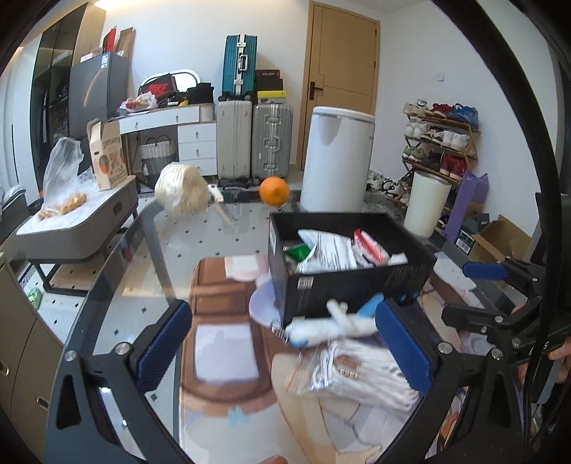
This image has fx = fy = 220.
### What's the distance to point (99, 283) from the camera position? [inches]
It's about 8.9 in away.

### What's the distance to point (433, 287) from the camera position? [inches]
It's about 10.6 in away.

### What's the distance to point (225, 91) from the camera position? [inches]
It's about 58.8 in away.

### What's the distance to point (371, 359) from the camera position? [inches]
It's about 6.3 in away.

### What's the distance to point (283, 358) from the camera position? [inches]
It's about 7.0 in away.

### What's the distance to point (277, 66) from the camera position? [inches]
It's about 69.2 in away.

